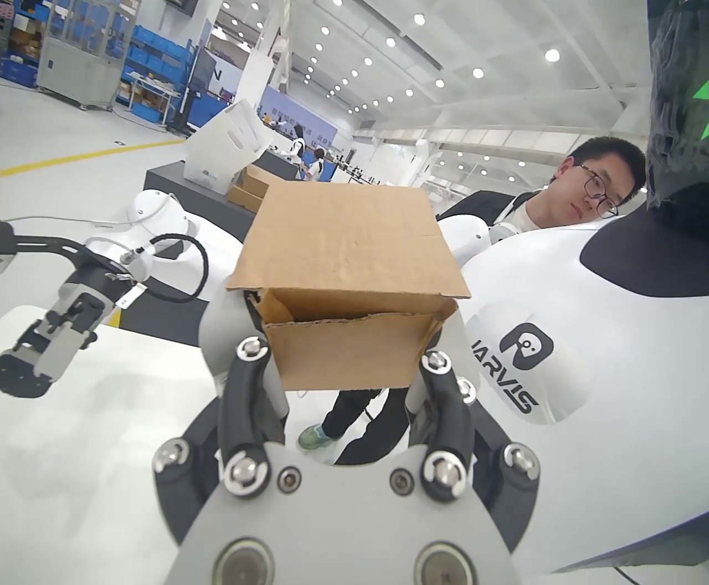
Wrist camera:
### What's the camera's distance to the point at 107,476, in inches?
Maybe 15.9 in.

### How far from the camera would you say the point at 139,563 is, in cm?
33.8 cm from the camera.

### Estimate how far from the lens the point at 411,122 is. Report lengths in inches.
I'd say 285.1 in.

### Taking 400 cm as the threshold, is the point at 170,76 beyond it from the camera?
Yes

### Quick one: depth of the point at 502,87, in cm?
It's 453.1 cm away.

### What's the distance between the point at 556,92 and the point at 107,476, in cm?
About 610.5 cm apart.

